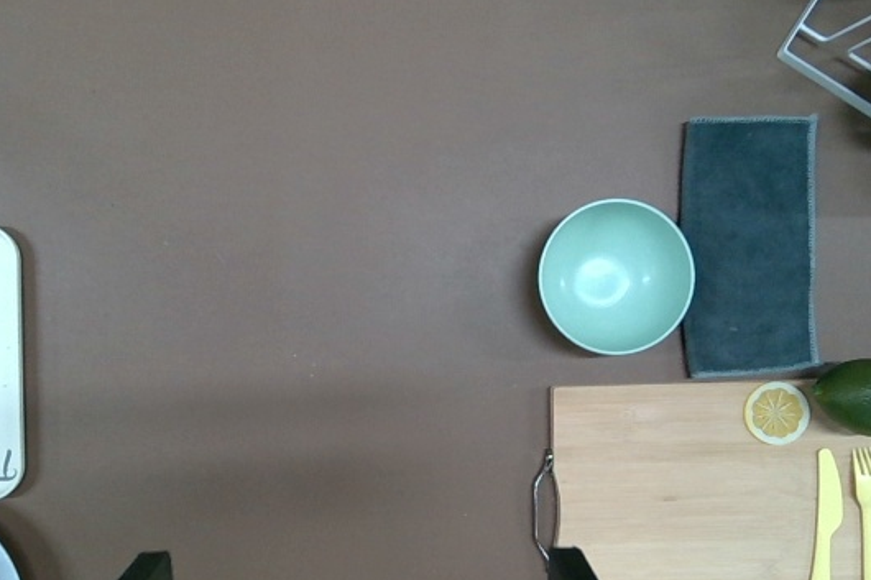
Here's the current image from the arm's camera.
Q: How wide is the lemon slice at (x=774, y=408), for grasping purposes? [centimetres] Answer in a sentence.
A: Edge to edge, the lemon slice at (x=774, y=408) spans 5.9 cm.
